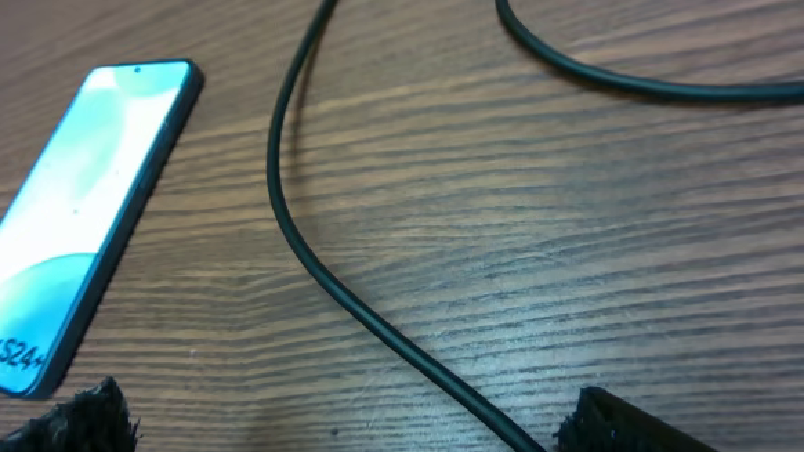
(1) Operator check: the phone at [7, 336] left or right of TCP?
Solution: left
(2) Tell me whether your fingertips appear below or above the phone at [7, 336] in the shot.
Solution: below
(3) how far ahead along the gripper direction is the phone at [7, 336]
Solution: 2.8 inches
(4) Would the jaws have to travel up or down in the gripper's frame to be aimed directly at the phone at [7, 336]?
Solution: down
